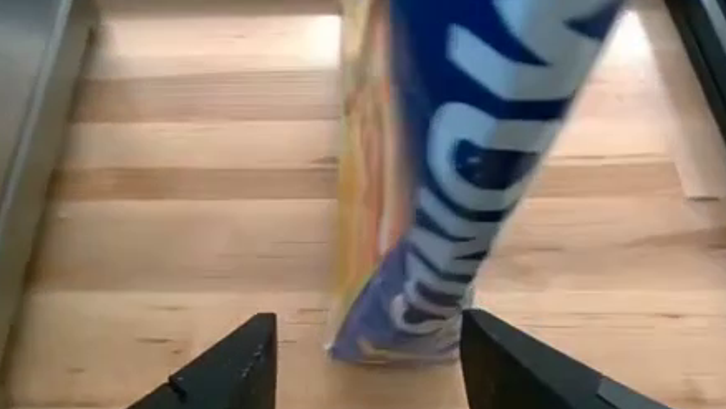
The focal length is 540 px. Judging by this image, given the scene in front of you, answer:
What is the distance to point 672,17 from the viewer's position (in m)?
0.302

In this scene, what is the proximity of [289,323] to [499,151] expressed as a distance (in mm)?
155

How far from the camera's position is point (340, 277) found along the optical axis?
0.668 ft

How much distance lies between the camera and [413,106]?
0.085m

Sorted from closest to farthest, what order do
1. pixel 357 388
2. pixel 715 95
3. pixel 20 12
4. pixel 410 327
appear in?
pixel 410 327
pixel 357 388
pixel 20 12
pixel 715 95

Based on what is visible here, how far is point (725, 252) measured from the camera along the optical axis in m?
0.231

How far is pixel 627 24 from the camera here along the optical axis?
0.986 feet

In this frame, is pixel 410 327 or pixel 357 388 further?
pixel 357 388

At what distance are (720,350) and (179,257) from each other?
216 millimetres

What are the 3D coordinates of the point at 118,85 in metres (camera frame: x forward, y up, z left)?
(0.271, 0.061, 0.126)

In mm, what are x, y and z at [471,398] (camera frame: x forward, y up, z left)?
(97, -35, -20)

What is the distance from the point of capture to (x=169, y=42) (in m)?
0.287

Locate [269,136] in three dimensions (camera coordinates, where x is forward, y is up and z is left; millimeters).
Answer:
(256, 32, 45)

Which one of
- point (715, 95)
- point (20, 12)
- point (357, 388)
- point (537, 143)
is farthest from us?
point (715, 95)

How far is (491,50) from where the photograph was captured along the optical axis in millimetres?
63

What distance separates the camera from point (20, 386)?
0.628 ft

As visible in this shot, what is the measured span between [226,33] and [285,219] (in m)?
0.121

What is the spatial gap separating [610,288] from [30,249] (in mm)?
237

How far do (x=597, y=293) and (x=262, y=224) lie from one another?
0.461 feet

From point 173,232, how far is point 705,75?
26.3 centimetres

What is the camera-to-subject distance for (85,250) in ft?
0.730

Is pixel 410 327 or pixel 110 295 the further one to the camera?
pixel 110 295

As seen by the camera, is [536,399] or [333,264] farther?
[333,264]
